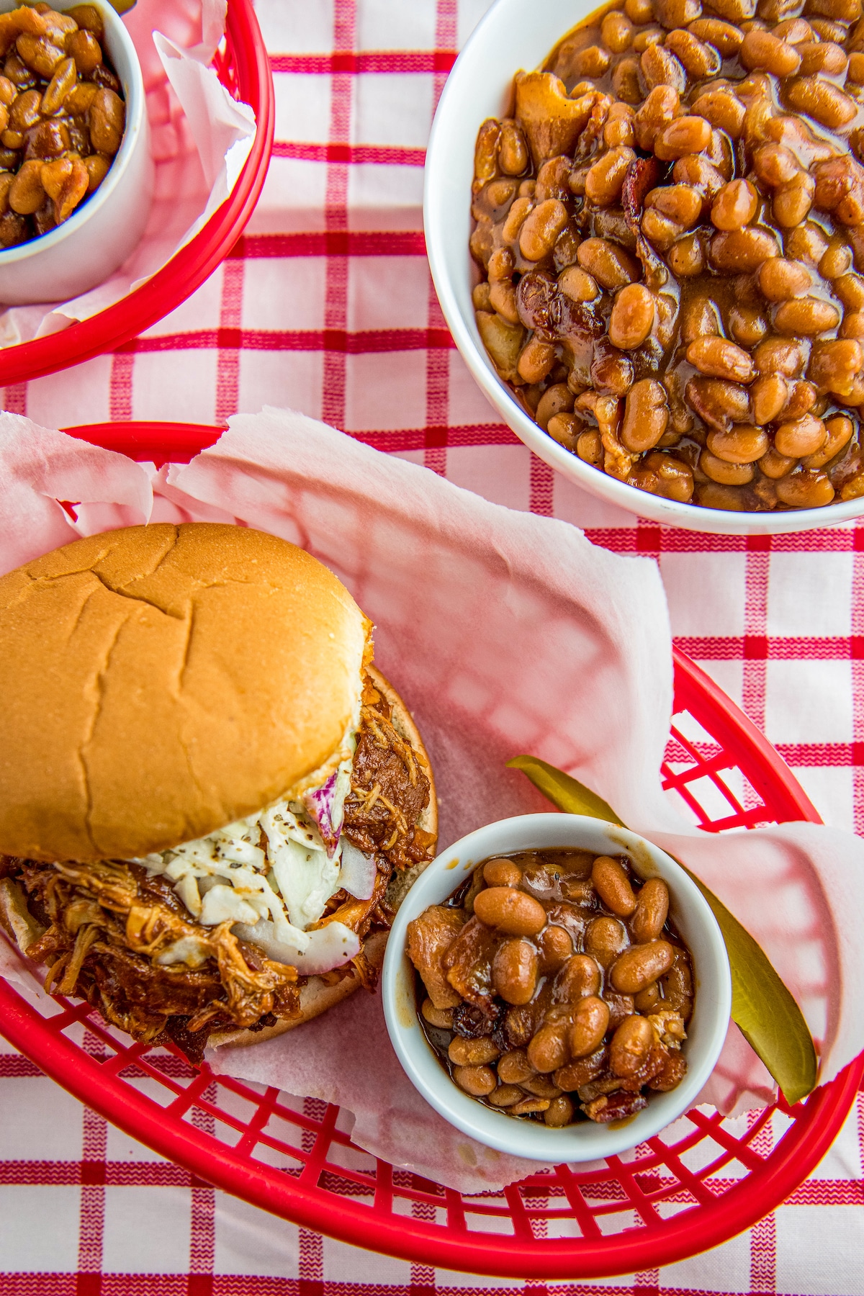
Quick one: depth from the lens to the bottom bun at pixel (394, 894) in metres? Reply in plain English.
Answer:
About 0.323 meters.
